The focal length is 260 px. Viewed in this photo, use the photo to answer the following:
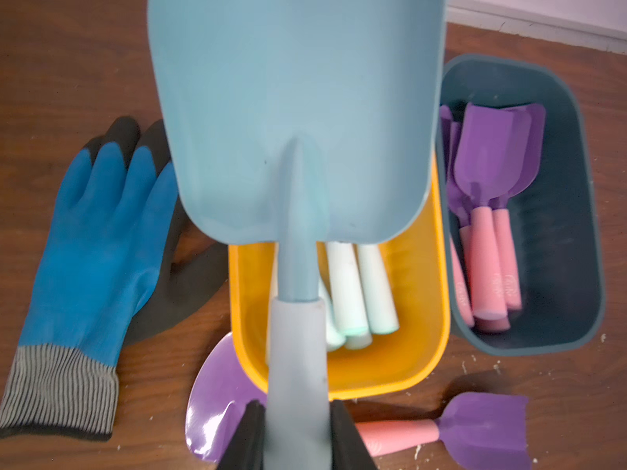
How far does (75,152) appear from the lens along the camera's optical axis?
0.220 metres

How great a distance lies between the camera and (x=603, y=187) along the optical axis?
14.78 inches

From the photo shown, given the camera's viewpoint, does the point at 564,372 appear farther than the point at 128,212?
Yes

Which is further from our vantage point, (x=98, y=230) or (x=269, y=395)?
(x=98, y=230)

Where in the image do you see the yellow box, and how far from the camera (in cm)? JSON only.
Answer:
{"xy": [385, 375], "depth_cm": 19.9}

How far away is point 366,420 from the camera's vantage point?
24.4cm

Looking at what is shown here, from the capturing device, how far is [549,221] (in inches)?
12.10

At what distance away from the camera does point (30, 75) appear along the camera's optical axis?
222mm

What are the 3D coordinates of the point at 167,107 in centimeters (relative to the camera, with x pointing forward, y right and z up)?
(8.1, -4.6, 3.7)

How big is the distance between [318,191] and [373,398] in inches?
9.33

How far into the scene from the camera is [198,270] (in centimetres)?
21.1

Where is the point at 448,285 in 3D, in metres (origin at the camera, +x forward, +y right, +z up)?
(0.217, 0.106, -0.039)

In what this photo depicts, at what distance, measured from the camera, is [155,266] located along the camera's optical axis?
0.638 feet

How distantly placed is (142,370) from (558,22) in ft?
2.089

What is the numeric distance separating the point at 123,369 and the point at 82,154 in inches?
6.54

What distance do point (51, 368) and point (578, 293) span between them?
0.460m

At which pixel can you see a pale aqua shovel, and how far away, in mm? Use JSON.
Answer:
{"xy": [298, 102], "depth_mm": 80}

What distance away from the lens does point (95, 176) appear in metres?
0.197

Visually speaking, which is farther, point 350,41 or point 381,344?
point 381,344
